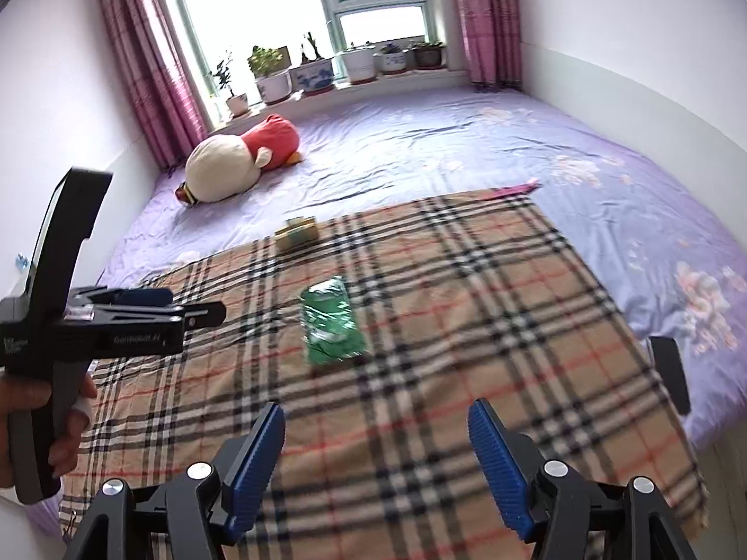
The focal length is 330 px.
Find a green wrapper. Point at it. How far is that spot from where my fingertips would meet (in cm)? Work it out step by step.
Where the fingertips would meet: pixel (381, 411), depth ≈ 12.9 cm
Green wrapper: pixel (330, 328), depth ≈ 25.4 cm
Forward = object depth - fingertip depth = 25.4 - 12.9 = 12.5 cm
Right of the fingertips ≈ -3.9 cm
Down from the fingertips ≈ -3.1 cm
Distance = sqrt(forward^2 + right^2 + down^2) = sqrt(12.5^2 + (-3.9)^2 + (-3.1)^2) = 13.5 cm
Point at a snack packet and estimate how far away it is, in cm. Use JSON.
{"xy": [298, 231], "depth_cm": 34.2}
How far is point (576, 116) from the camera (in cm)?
106.7
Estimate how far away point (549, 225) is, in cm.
30.0
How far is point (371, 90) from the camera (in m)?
1.465
